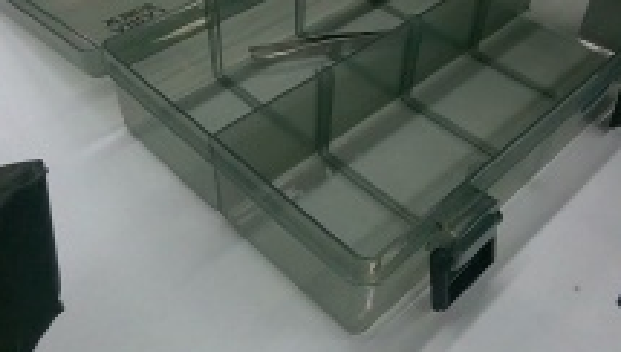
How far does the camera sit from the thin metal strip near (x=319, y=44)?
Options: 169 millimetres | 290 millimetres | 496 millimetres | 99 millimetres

290 millimetres

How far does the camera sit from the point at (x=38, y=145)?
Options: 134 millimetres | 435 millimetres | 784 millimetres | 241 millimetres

241 millimetres

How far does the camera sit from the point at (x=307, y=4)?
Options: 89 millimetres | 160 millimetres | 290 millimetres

290 millimetres

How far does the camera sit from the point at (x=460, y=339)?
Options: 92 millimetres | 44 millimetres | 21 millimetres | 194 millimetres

194 millimetres

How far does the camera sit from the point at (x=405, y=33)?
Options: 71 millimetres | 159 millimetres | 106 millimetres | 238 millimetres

238 millimetres

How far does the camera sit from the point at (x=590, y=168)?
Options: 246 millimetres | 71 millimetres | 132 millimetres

246 millimetres

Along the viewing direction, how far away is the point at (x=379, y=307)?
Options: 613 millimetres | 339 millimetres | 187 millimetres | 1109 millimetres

187 millimetres

